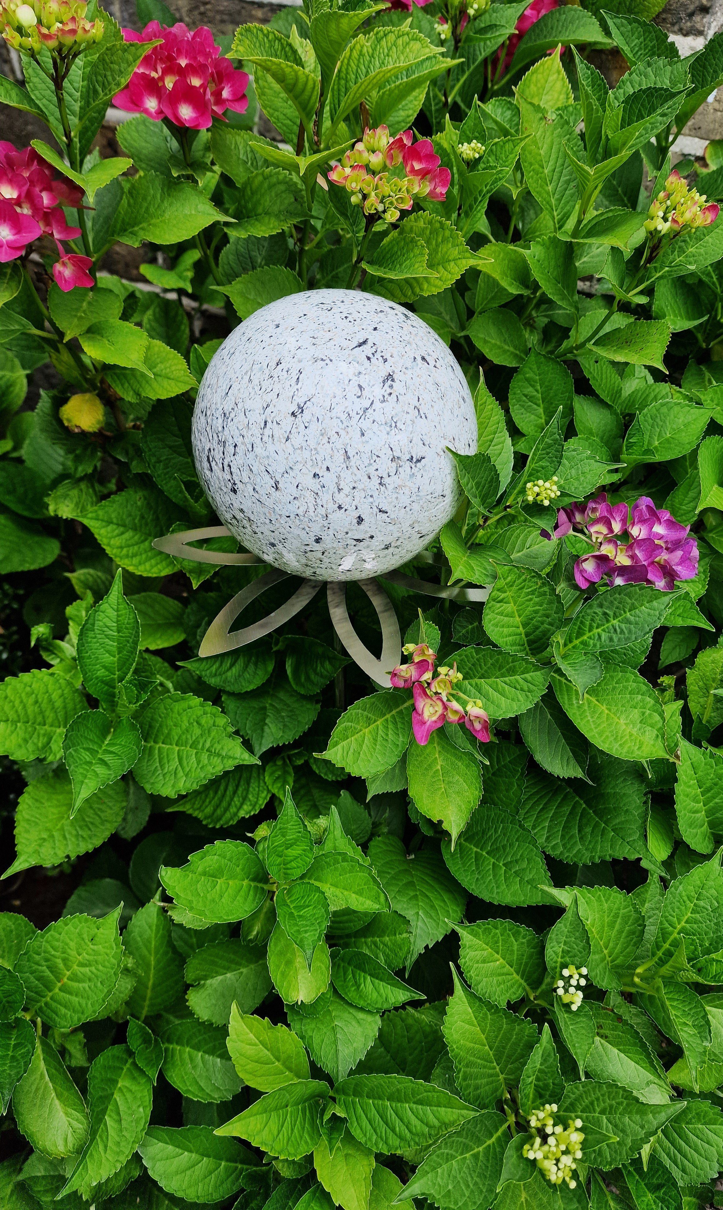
[INFO] point-to-point distance the speckled granite sphere @ (334,433)–the pink hydrangea flower cluster @ (635,555): 26 centimeters
[INFO] point-to-point distance the white flower bud cluster @ (554,1146)–the spot at (433,400): 48 centimeters
[INFO] point-to-point distance the metal flower-shaped base @ (304,595)–the spot at (322,868): 21 centimeters
[INFO] point-to-point distance the spot at (75,991)–the spot at (379,416): 44 centimeters
[INFO] more distant: the pink hydrangea flower cluster @ (635,555) or the white flower bud cluster @ (554,1146): the pink hydrangea flower cluster
[INFO] the metal flower-shaped base distance from viewpoint: 77 centimeters
[INFO] the speckled granite sphere camera range: 63 centimeters
[INFO] the spot at (75,991) depth: 68 centimeters
